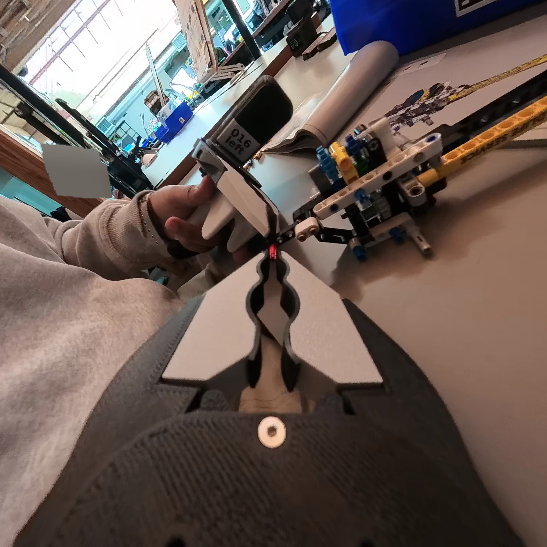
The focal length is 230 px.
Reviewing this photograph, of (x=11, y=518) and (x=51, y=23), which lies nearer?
(x=11, y=518)

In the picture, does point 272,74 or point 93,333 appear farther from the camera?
point 272,74

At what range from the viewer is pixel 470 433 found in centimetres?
8.3

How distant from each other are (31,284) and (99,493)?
235mm

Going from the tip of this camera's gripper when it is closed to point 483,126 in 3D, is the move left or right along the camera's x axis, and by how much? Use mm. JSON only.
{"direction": "right", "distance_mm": 114}

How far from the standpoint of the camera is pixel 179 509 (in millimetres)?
40

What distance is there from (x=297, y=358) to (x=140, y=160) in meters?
3.164

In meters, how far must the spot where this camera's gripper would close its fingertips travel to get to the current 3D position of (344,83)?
0.228

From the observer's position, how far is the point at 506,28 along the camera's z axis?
186 mm

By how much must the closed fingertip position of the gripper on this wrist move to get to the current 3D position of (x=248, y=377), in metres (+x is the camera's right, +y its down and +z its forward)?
(-0.008, 0.047, -0.081)

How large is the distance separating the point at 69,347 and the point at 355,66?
1.254ft

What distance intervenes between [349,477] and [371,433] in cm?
1.0

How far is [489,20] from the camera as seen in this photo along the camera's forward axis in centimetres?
20.4

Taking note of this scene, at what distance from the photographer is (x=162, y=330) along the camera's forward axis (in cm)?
7.9

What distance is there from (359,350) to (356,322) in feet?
0.040

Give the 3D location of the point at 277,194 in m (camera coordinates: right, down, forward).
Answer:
(0.005, -0.094, 0.273)

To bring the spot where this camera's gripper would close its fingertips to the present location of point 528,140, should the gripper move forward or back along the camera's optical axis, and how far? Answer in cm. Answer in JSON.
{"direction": "back", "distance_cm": 2.9}

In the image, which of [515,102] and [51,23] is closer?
[515,102]

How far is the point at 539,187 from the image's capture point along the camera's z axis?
112 millimetres

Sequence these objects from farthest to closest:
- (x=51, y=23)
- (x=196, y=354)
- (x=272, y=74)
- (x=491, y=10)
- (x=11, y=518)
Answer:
1. (x=51, y=23)
2. (x=272, y=74)
3. (x=491, y=10)
4. (x=11, y=518)
5. (x=196, y=354)

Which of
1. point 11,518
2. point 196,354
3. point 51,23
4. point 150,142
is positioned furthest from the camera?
point 51,23

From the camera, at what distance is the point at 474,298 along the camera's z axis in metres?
0.103

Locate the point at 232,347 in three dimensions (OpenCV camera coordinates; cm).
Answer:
(-1.3, 2.4, 7.3)

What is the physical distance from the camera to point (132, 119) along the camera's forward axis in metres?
4.671

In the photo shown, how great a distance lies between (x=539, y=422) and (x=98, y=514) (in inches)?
4.82

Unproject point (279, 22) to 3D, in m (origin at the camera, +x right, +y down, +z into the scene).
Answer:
(0.059, -2.328, 2.130)

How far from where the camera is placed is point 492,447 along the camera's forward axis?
78 millimetres
